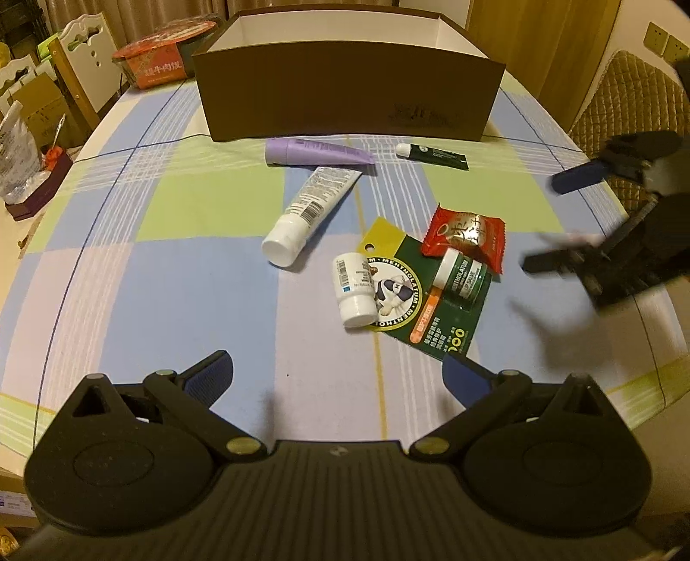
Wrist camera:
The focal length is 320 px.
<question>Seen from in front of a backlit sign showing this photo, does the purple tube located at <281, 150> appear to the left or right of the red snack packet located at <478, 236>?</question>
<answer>Left.</answer>
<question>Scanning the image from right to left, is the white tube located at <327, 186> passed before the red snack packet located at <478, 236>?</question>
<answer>No.</answer>
